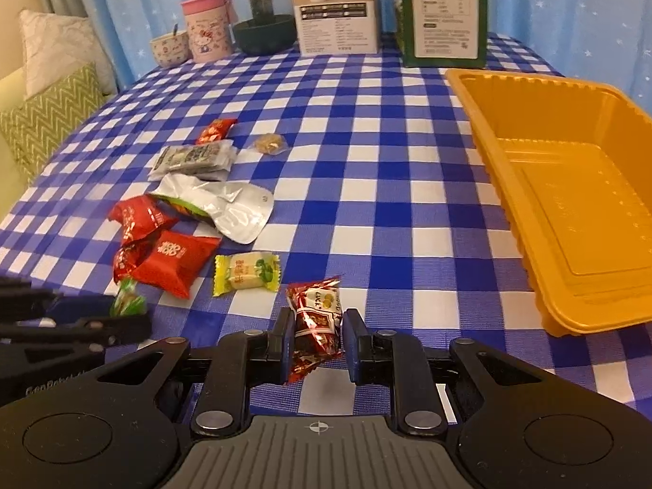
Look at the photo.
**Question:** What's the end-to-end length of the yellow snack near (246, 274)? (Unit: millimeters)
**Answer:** ~45mm

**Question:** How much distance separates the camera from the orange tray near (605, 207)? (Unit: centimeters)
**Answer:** ~23.3cm

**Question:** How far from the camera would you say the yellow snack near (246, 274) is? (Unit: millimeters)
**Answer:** ~224mm

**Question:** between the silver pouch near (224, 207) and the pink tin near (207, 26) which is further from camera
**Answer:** the pink tin

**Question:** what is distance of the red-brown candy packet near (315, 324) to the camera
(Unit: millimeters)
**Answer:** ~137mm

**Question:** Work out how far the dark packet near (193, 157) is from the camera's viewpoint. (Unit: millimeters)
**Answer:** ~320mm

